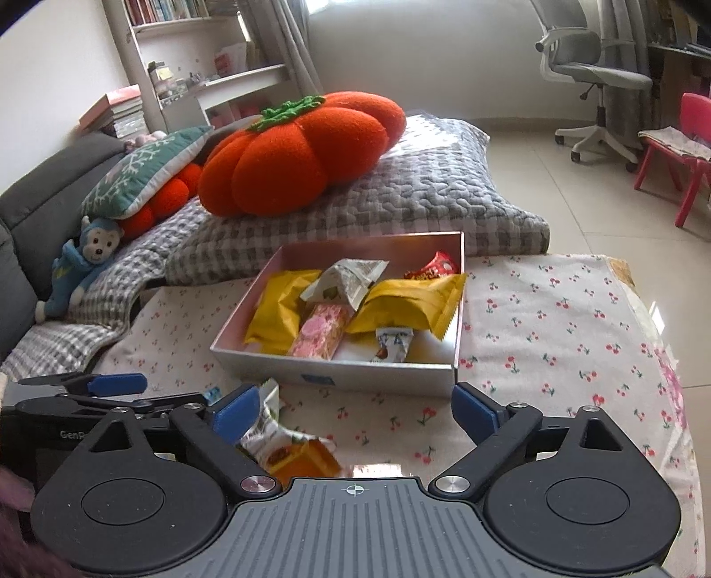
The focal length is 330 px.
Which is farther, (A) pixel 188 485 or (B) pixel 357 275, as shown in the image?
(B) pixel 357 275

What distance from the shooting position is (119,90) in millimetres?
854

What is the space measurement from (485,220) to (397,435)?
0.29 meters

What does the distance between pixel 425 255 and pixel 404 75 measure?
195.9 centimetres

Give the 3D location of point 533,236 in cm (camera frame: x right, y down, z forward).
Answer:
(23.2, -9.3, 38.4)

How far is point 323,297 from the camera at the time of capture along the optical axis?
15.32 inches

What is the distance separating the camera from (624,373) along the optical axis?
0.23 m

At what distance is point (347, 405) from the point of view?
29.6cm

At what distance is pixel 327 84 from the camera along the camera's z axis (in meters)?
1.85

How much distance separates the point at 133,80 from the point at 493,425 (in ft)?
6.23

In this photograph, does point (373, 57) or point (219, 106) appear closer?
point (219, 106)

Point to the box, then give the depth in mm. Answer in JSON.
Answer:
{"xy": [347, 369], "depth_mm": 280}

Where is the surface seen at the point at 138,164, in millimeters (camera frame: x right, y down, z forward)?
(-536, -350, 633)

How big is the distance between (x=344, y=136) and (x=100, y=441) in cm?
44.4

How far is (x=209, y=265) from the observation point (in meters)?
0.52

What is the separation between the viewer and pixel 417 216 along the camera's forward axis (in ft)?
1.38

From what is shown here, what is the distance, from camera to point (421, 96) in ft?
5.97

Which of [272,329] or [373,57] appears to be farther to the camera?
[373,57]
